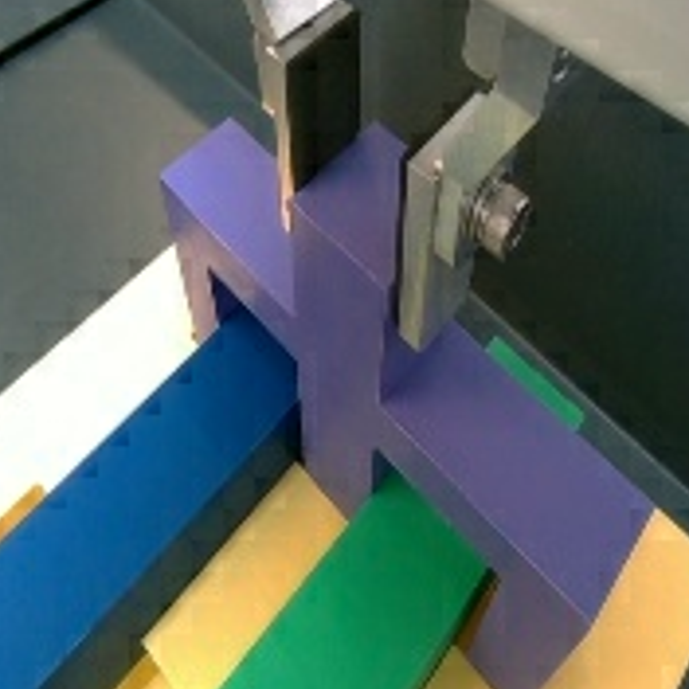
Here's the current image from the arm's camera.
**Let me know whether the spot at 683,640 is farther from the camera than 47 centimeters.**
nope

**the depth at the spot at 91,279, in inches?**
~13.1 inches

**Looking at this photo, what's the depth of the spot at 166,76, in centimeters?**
~41.4 centimeters

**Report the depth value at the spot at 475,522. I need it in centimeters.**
~15.3 centimeters

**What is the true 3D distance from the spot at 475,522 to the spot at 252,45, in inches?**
~11.8 inches

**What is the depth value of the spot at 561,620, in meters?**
~0.145 meters

